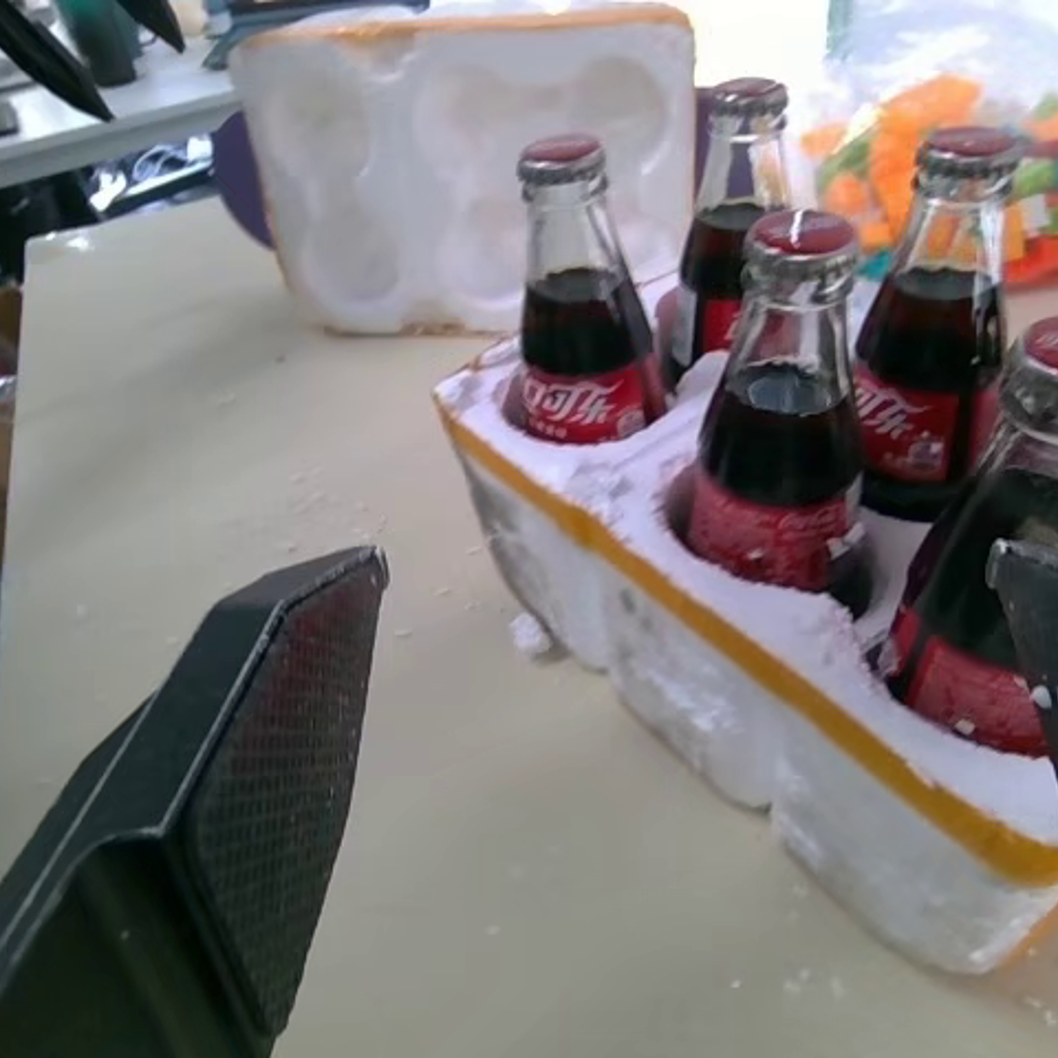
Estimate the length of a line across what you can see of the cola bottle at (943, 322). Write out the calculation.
Real size ≈ 4.0 cm
Edge pixels: (866, 316), (1003, 328)
Apparent size = √((1003 - 866)² + (328 - 316)²) = 138 px
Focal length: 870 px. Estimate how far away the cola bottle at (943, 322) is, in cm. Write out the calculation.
Depth = focal length × real size / apparent size = 870 × 4.0 / 138 = 25.2 cm
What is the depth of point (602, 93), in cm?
45.6
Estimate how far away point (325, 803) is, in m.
0.079
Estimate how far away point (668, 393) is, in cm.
35.0
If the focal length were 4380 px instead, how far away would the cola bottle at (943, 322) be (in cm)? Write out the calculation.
Depth = focal length × real size / apparent size = 4380 × 4.0 / 138 = 127.0 cm
